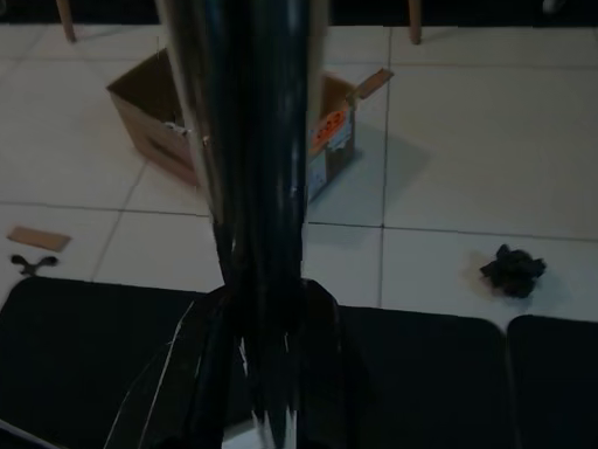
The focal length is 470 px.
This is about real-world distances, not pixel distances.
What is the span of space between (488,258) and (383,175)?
278 mm

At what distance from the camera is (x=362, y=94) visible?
117.5 cm

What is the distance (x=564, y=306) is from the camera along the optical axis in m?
0.782

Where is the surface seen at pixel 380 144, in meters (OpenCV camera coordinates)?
(0.182, -0.179, 1.064)

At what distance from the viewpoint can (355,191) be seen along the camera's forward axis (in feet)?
3.234

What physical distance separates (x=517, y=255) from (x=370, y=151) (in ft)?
1.311

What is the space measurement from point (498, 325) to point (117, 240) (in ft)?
2.412

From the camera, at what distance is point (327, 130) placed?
89.1cm

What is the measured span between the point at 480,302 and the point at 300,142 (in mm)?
811

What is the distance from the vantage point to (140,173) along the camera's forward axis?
1.074 meters

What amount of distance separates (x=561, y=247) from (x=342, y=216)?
1.337 ft

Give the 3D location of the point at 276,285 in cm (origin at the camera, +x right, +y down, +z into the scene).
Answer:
(-0.4, 1.1, 8.1)

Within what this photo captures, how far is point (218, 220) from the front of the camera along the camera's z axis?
7.4cm

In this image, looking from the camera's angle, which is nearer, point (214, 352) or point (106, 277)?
point (214, 352)

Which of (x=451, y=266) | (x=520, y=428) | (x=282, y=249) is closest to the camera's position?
(x=282, y=249)

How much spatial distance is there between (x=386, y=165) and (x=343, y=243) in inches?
8.80

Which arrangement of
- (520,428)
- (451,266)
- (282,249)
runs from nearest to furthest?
(282,249)
(520,428)
(451,266)

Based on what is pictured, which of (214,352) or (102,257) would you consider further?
(102,257)

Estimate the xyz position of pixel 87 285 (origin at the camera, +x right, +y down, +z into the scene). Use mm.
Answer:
(-401, 116, 900)

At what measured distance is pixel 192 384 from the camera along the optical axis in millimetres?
72

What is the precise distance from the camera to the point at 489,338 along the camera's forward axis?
2.489 feet

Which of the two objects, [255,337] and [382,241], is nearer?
[255,337]

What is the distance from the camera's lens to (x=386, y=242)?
0.901m
